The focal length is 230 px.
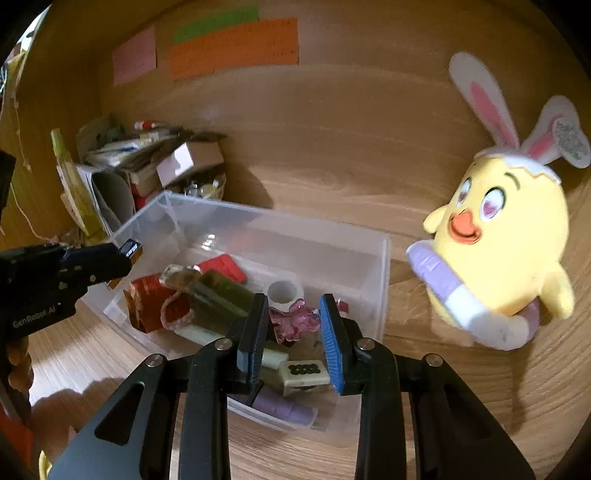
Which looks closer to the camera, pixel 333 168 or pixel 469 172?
pixel 469 172

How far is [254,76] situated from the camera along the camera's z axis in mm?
225

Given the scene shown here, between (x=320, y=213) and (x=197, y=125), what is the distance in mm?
232

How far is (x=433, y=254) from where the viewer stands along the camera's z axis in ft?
0.54

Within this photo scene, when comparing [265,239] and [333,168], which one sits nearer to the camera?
[265,239]

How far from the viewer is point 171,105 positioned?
0.28 metres

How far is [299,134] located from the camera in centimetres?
26.0

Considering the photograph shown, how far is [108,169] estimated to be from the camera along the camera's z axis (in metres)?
0.21

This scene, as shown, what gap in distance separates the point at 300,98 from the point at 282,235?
16.5 centimetres

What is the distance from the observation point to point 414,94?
178mm

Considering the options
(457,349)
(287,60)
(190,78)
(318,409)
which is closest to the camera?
(318,409)

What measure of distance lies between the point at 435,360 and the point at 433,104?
0.811 ft

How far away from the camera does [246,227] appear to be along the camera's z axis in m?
0.23

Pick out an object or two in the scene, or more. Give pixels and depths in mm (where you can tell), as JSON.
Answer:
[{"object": "white tape roll", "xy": [283, 292], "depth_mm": 205}, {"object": "bin", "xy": [259, 218], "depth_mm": 216}, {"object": "pink translucent trinket", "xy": [292, 321]}, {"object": "red packet", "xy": [148, 299], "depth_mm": 185}, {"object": "purple tube", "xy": [284, 408], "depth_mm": 130}]

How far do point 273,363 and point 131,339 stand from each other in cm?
10.6

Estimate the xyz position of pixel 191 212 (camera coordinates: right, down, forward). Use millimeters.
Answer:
(-115, -38, 245)

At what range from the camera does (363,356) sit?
69 millimetres

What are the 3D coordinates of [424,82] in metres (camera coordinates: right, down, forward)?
(0.141, -0.172, 0.165)
